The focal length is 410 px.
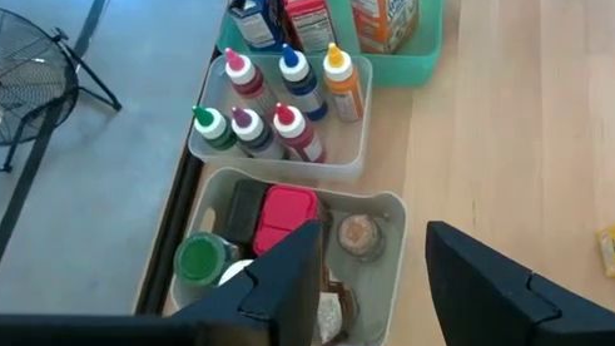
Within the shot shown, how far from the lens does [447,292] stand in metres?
0.087

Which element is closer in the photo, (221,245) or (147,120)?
(221,245)

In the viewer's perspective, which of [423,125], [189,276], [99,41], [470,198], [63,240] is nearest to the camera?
[189,276]

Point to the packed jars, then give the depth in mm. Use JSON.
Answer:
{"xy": [288, 214], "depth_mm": 362}

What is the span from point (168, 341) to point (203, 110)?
1.235ft

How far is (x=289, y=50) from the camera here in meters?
0.391

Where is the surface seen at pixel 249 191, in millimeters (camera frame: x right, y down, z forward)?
(-52, 17, 378)

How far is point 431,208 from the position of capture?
41.6 centimetres

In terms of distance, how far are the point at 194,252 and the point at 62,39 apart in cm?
147.9

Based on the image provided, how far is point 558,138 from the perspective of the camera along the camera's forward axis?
1.337 feet

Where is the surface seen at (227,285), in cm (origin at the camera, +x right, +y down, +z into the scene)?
(-1.3, 1.9, 7.0)

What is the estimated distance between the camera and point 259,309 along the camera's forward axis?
6.2 cm

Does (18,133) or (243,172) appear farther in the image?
(18,133)

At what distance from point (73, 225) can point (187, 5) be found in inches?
40.48

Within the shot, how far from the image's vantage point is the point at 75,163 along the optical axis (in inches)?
64.58

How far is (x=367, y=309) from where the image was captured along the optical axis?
1.296 feet

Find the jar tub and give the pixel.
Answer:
(388, 301)

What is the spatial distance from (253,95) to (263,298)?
15.53 inches

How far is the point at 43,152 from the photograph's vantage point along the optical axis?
1.701 m
